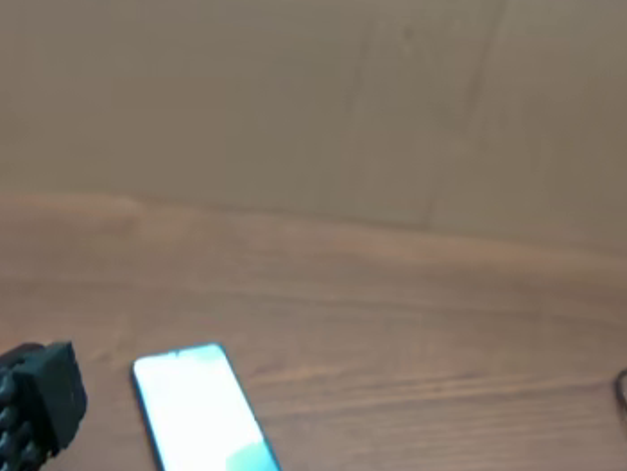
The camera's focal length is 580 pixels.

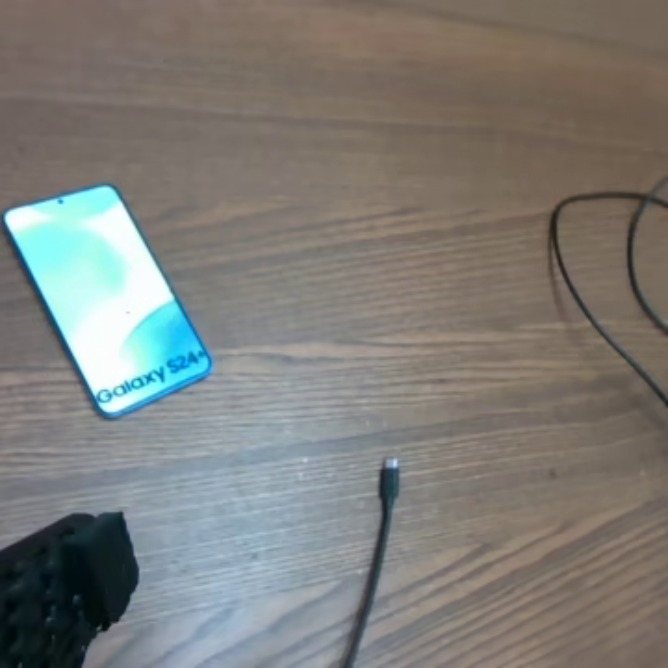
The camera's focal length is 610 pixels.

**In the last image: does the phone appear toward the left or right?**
Left

